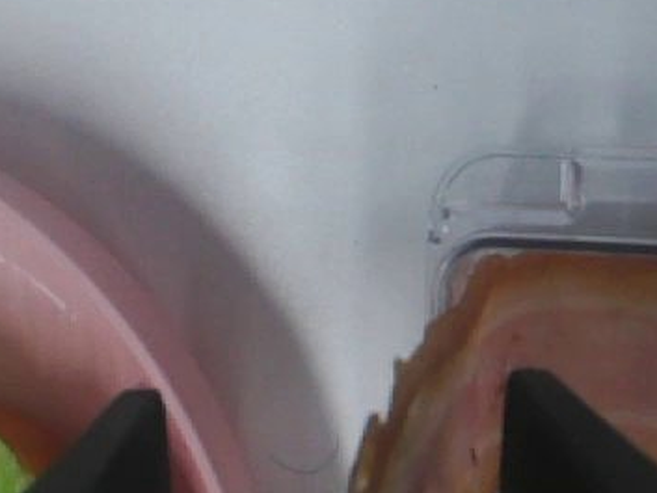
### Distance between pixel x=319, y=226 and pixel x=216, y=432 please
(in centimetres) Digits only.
4.6

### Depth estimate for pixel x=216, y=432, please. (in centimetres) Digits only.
18.0

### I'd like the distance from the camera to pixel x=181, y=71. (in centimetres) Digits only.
19.2

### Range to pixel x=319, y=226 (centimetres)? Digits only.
19.1

